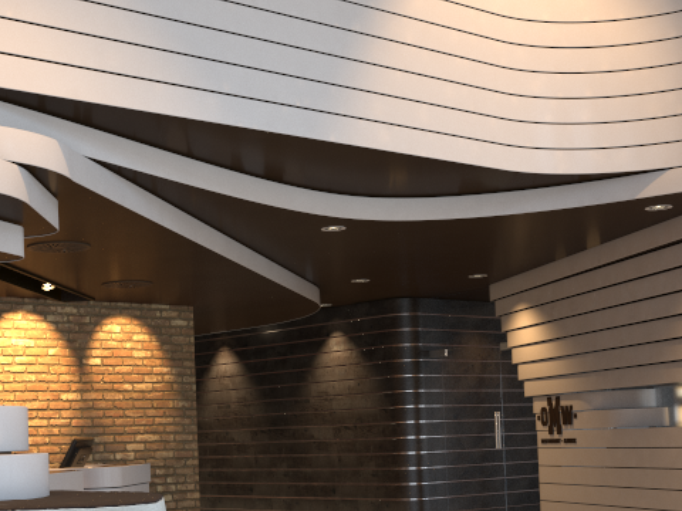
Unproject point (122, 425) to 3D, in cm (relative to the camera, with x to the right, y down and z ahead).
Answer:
(-218, 169, 1232)

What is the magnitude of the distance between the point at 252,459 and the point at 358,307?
276cm

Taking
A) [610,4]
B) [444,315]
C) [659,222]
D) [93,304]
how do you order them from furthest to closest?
[444,315]
[93,304]
[659,222]
[610,4]

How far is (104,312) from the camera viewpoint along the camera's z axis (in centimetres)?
1236

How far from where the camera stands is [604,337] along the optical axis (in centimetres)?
1171

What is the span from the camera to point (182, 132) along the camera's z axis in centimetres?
732

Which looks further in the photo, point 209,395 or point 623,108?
point 209,395

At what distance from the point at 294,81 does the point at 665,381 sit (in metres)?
4.91

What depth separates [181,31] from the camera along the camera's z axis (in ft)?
23.1

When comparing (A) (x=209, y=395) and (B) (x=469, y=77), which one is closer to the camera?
(B) (x=469, y=77)

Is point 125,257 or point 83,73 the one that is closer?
point 83,73

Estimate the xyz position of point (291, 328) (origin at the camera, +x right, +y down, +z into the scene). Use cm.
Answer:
(-63, 93, 1607)

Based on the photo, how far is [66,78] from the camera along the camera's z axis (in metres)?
6.46

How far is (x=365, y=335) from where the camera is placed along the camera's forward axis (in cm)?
1508

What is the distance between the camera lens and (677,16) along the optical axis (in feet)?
30.3

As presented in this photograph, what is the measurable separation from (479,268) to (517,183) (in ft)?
10.9

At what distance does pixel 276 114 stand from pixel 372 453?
8.11 m

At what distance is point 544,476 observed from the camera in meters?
13.0

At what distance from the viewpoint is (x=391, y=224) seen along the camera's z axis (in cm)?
980

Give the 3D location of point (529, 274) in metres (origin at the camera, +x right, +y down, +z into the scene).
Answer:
(1.88, 0.21, 13.00)

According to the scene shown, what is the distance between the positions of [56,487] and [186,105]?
302cm

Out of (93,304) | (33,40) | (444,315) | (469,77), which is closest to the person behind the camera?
(33,40)

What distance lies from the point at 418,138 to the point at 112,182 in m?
2.09
